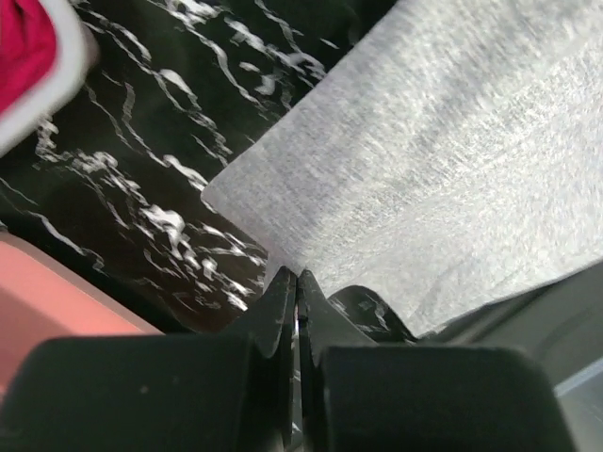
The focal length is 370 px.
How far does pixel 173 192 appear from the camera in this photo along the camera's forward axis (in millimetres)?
349

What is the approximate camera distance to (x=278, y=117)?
323mm

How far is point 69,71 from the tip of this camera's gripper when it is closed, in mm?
196

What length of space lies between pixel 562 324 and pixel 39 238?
0.559 m

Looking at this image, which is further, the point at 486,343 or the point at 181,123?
the point at 486,343

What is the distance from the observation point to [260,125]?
1.069ft

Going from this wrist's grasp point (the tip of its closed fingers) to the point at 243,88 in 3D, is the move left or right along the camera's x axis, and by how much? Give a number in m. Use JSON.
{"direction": "left", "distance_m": 0.049}

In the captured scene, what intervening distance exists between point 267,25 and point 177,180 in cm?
15.6

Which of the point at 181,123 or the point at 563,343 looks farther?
the point at 563,343

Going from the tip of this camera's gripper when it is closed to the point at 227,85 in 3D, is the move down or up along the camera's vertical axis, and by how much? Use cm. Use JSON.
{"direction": "up", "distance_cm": 14.3}

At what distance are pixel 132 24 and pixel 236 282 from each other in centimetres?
25.0

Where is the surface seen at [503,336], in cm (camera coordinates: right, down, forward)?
(22.3, 11.9, 40.4)

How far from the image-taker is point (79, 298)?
14.14 inches

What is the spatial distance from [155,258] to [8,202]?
149 millimetres

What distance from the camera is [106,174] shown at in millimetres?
343

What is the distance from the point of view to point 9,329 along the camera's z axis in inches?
14.55

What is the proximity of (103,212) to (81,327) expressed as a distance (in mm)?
121

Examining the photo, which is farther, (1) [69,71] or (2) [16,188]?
(2) [16,188]

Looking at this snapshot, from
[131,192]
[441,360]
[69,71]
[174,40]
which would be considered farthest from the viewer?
[131,192]

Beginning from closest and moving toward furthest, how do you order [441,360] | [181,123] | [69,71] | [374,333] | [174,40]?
[441,360], [374,333], [69,71], [174,40], [181,123]

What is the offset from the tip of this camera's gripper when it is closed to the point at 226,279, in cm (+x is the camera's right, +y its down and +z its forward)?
(-7.7, 3.3, 23.3)

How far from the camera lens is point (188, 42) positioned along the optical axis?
0.302 m

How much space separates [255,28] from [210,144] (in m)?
0.104

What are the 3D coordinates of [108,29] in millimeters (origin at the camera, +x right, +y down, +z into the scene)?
(-160, -165, 299)

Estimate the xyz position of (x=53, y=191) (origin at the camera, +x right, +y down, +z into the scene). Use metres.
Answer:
(-0.240, -0.036, 0.349)

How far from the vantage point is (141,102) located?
12.58 inches

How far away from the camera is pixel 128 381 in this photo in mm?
32
